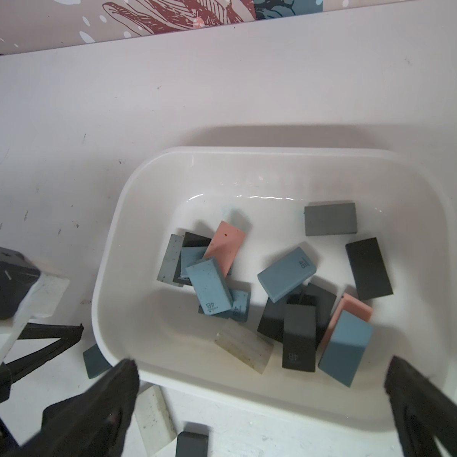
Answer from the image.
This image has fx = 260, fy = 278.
Q: In which direction and by how much should the end effector translate sideways to align with the teal eraser @ <96, 360>?
a: 6 in left
b: 6 in right
A: a
Q: Along the viewing direction, how far away is the shallow white storage box @ <273, 158>?
a: 8 in
b: 4 in
c: 6 in
A: a
Q: Moving forward 2 in along where it's aimed, does the hand stay short of the teal eraser @ <96, 360>?
a: No
b: Yes
A: b
